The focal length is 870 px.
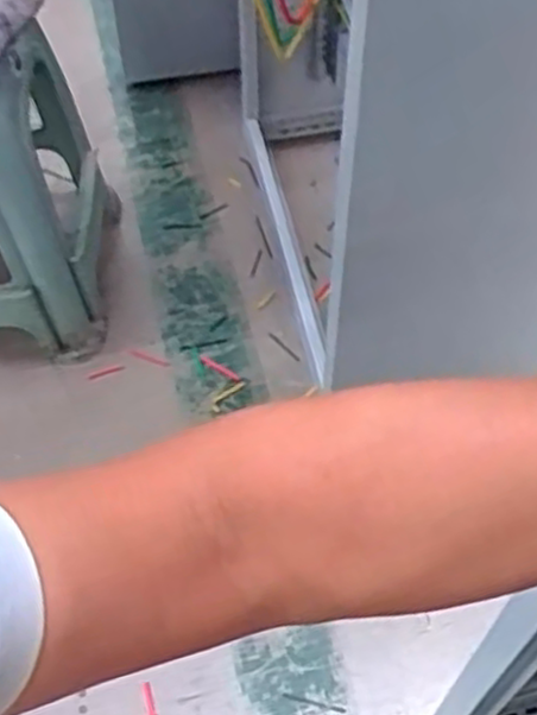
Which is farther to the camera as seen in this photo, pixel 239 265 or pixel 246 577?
pixel 239 265

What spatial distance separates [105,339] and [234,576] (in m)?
1.198

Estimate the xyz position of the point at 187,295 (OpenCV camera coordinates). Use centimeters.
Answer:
(-13.9, -10.0, 150.8)

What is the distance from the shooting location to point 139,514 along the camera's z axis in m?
0.306

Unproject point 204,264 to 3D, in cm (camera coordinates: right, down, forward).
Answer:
(-11.1, -15.6, 155.6)

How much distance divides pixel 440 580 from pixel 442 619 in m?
0.877

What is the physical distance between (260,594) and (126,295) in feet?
4.061

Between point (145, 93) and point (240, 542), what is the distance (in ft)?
5.293

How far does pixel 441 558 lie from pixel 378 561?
0.90 inches

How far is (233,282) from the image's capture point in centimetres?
152.8

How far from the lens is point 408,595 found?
0.324 m

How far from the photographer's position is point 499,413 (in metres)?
0.302

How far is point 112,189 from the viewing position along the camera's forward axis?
166.8cm

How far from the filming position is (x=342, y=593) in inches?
12.66

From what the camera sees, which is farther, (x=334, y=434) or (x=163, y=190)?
(x=163, y=190)

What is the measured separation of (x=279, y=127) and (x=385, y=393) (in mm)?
1450

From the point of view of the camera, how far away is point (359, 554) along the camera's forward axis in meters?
0.314

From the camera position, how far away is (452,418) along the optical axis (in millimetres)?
307

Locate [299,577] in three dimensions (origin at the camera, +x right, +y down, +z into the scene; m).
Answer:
(0.012, 0.083, 0.319)

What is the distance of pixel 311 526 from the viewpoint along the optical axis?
0.313m

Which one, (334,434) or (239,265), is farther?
(239,265)
